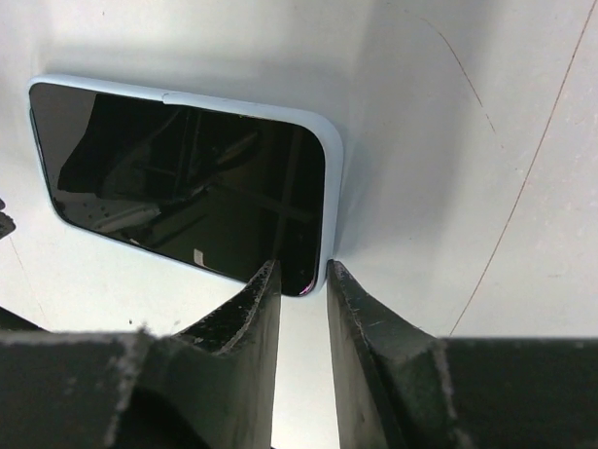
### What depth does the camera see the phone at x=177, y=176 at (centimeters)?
16.5cm

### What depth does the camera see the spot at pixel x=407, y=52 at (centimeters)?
12.3cm

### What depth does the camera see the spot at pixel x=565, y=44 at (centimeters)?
10.7cm

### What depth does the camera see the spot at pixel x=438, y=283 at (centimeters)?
14.8cm

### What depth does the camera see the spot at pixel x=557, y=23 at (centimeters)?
10.6cm

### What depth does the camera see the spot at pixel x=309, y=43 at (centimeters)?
13.4cm

